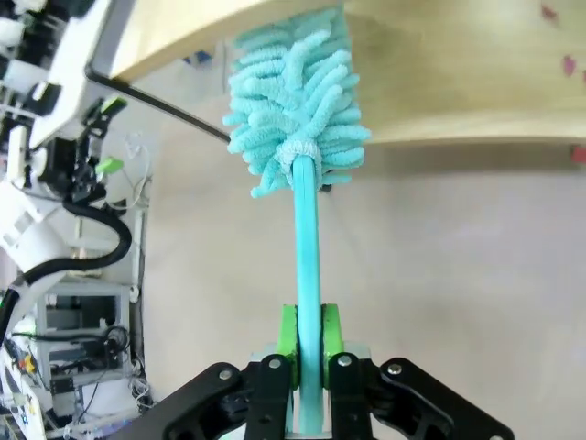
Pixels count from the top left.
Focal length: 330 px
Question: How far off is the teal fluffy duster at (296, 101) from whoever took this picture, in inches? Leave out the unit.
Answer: 5.7

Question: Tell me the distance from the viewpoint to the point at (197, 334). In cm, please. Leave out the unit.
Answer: 60.6

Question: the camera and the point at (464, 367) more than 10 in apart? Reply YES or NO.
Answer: YES

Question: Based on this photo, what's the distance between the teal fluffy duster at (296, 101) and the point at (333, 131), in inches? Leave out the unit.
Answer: 0.9

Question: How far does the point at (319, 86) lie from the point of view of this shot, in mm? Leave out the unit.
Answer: 142

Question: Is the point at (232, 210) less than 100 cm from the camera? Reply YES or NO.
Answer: YES

